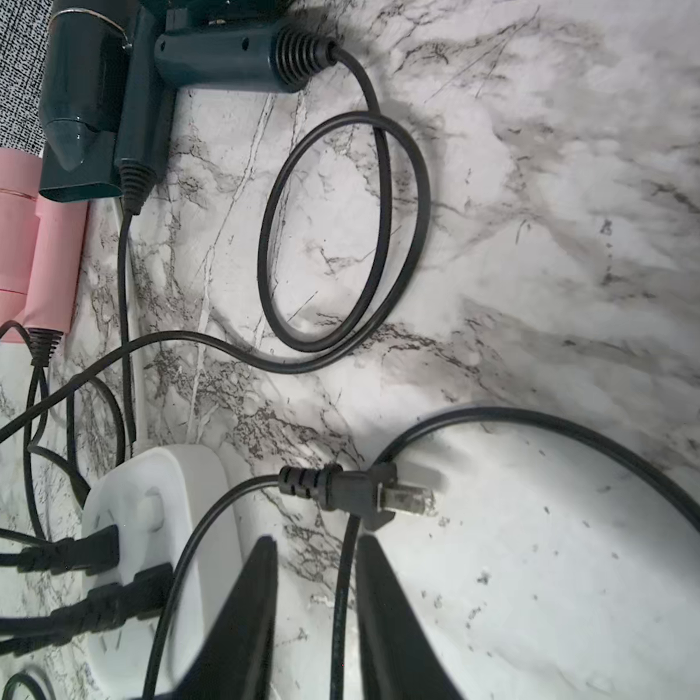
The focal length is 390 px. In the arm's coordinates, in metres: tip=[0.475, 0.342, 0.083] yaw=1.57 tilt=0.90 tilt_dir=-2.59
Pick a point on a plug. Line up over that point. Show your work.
Plug: pixel (368, 494)
Where the gripper would land: (416, 526)
Gap right in the picture: about -0.008 m
Gap up in the picture: about 0.011 m
Picture right, in the arm's axes = (cos(yaw), sin(yaw)) = (cos(1.57), sin(1.57)) = (0.001, 1.000)
Picture up, in the arm's axes = (-sin(yaw), cos(yaw)) = (-1.000, 0.001)
Move = gap right * picture right + gap up * picture up = -0.008 * (0.001, 1.000) + 0.011 * (-1.000, 0.001) = (-0.011, -0.008) m
New position = tip + move = (0.475, 0.342) + (-0.011, -0.008) = (0.464, 0.334) m
Distance to move = sqrt((-0.011)^2 + (-0.008)^2) = 0.014 m
Lined up before the move (within 0.02 m)? 0.014 < 0.02, so yes
